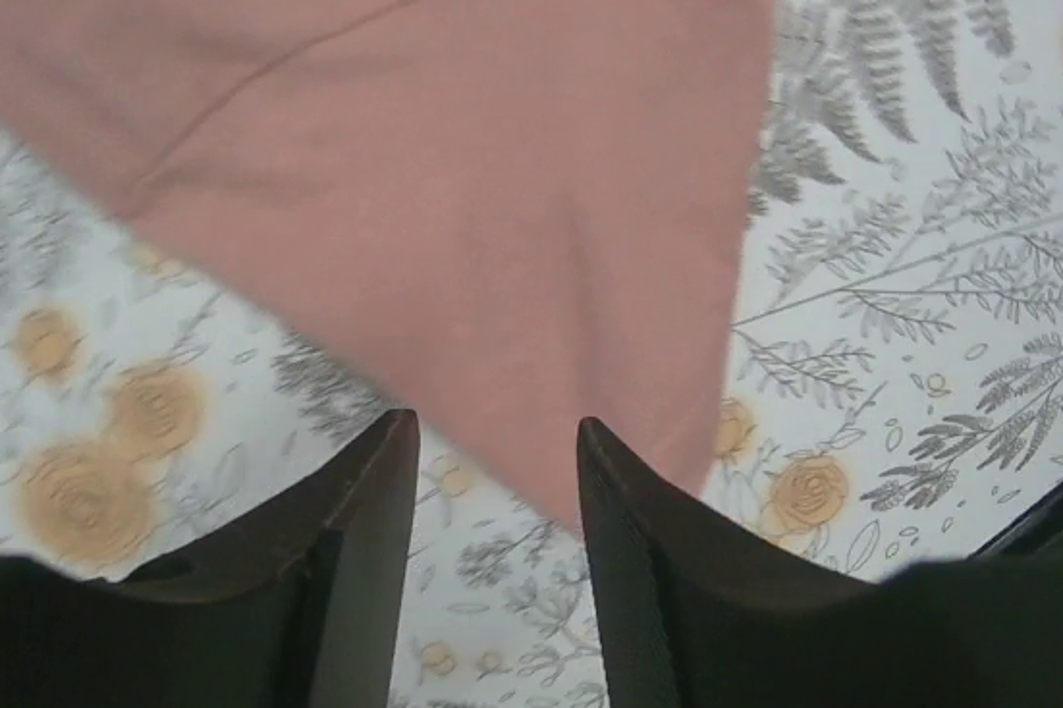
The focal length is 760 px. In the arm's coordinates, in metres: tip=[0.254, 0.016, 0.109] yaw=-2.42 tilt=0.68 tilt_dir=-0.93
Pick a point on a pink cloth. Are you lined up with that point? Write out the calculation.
Pink cloth: pixel (442, 108)
Spot straight below the gripper: (475, 335)
Offset right in the picture ≈ -0.009 m
Offset up in the picture ≈ 0.070 m
Picture right, in the arm's axes = (cos(yaw), sin(yaw)) = (cos(-2.42), sin(-2.42)) = (-0.751, -0.661)
Picture up, in the arm's axes = (-sin(yaw), cos(yaw)) = (0.661, -0.751)
Move = offset right × picture right + offset up × picture up = -0.009 × (-0.751, -0.661) + 0.070 × (0.661, -0.751) = (0.053, -0.047) m
New position = tip + move = (0.254, 0.016) + (0.053, -0.047) = (0.307, -0.031) m
Distance to move = √(0.053² + (-0.047)²) = 0.071 m
Lined up (within 0.02 m)? 0.071 ≥ 0.02, so no
